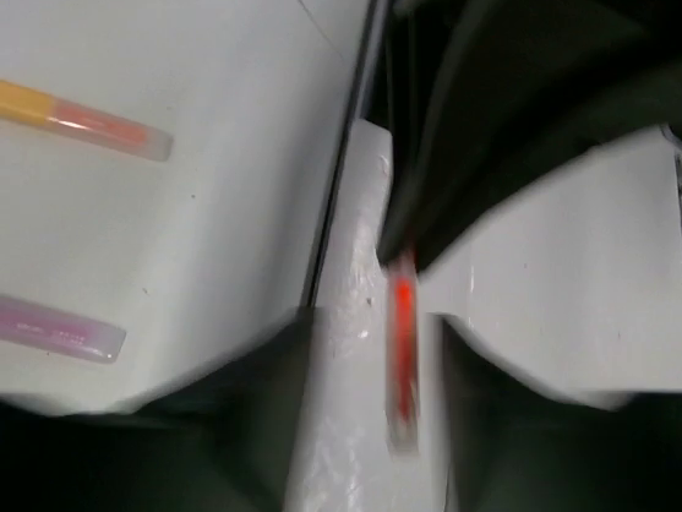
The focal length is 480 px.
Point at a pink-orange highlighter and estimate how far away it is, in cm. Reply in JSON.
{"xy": [22, 104], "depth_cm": 31.2}
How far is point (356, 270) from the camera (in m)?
0.412
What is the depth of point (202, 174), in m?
0.373
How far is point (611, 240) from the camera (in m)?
0.602
